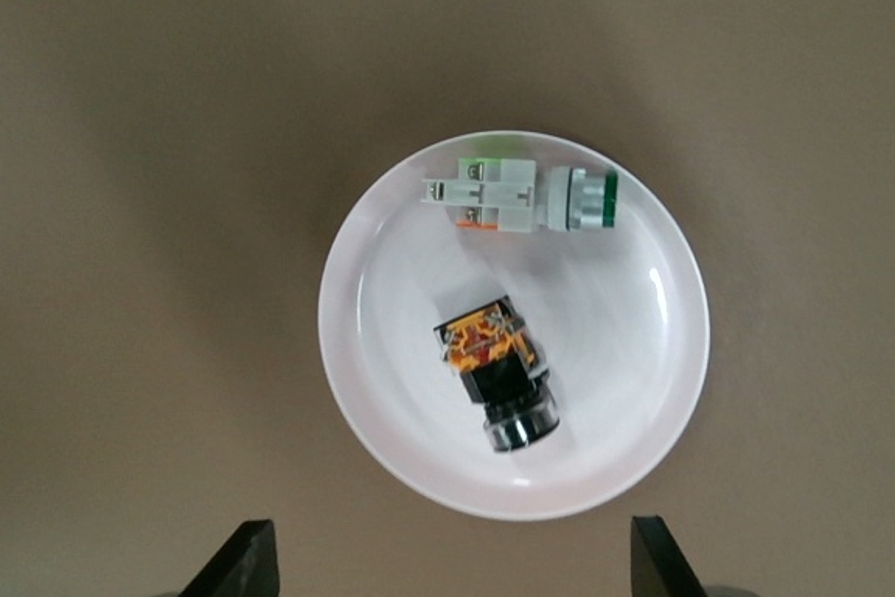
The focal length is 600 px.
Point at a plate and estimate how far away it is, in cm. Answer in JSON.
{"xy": [611, 299], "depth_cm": 28.1}
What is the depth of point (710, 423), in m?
0.285
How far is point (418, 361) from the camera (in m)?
0.307
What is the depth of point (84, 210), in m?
0.335
